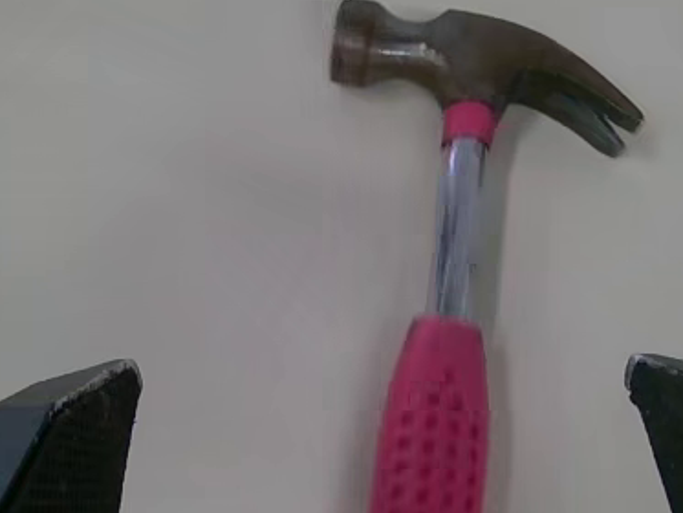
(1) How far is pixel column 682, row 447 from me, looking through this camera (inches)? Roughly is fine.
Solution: 3 inches
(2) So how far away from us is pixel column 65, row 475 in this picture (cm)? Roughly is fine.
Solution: 7 centimeters
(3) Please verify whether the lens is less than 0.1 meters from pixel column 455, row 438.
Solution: No
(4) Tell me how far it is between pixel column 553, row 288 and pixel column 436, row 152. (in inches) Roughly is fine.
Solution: 2 inches
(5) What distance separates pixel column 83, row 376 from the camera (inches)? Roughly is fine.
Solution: 3 inches
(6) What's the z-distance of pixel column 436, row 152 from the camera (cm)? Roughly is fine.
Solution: 18 centimeters
